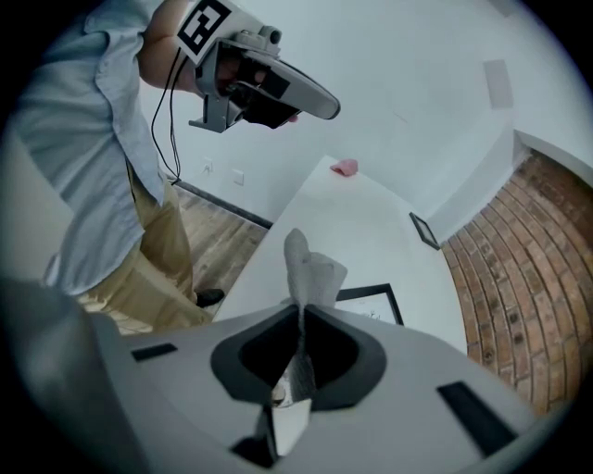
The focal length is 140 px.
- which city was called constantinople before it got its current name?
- istanbul
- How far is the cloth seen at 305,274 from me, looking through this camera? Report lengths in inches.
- Its depth is about 4.9 inches.
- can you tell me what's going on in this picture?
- a fisheye view from a gripper holding a greyish cloth-like item over a white table, while a person in a light blue shirt and tan pants holds another device nearby.
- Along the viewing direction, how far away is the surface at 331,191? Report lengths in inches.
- The depth is 14.1 inches.
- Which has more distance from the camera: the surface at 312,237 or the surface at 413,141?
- Probably the surface at 413,141.
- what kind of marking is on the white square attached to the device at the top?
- it has a black and white blocky square marker, like a fiducial tag.
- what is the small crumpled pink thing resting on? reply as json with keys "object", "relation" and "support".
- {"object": "small crumpled pink thing", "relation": "on", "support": "white table"}
